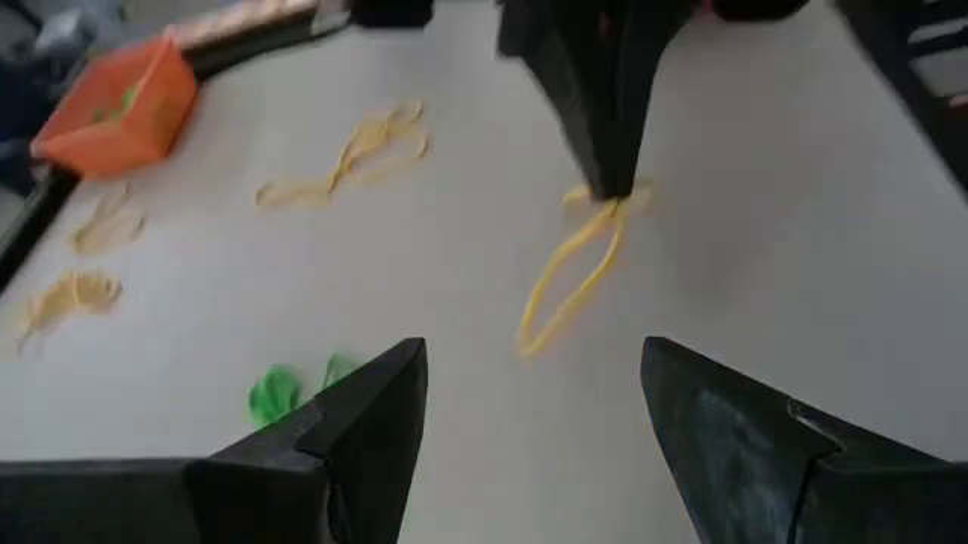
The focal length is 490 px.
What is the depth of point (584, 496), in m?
0.217
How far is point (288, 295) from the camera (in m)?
0.341
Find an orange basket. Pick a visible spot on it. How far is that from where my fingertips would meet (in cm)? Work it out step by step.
Where the fingertips would meet: pixel (534, 362), depth ≈ 11.0 cm
Orange basket: pixel (109, 133), depth ≈ 45.3 cm
Forward = object depth - fingertip depth = 45.3 - 11.0 = 34.3 cm
Right of the fingertips ≈ -36.5 cm
Down from the fingertips ≈ -15.3 cm
Total distance = sqrt(forward^2 + right^2 + down^2) = sqrt(34.3^2 + (-36.5)^2 + (-15.3)^2) = 52.4 cm
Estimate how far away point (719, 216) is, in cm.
27.2
